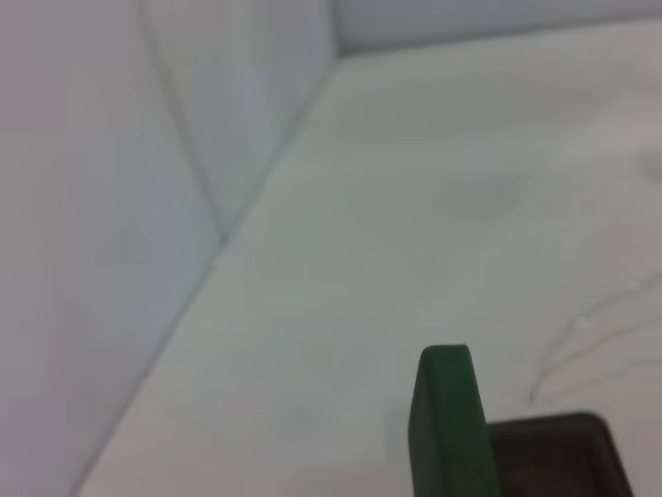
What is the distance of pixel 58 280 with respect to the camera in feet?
1.193

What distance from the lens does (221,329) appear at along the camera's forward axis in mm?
461

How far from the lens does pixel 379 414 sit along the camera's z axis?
367mm

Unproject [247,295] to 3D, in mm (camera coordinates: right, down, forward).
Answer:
(-59, 35, 487)

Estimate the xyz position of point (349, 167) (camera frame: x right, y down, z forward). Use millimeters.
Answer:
(25, -82, 613)

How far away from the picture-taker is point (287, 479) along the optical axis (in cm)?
34.8

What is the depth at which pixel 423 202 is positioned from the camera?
53.4cm

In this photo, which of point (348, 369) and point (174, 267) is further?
point (174, 267)

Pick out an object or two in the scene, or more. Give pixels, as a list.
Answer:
- dark tray (553, 456)

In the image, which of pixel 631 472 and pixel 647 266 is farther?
pixel 647 266

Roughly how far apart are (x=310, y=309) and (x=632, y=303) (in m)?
0.210

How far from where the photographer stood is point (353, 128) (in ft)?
2.223

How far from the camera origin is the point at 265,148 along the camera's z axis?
630 millimetres

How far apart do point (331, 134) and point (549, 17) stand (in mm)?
302

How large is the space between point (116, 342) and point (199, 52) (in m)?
0.235

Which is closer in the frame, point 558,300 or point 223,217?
point 558,300

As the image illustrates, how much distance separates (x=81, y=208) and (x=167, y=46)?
0.486 feet

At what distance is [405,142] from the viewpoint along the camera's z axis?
0.628 meters
